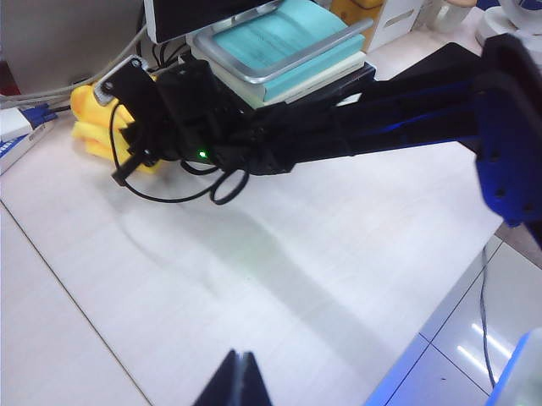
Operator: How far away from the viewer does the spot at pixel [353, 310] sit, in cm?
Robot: 47.0
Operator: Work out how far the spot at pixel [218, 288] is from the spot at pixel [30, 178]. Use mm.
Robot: 293
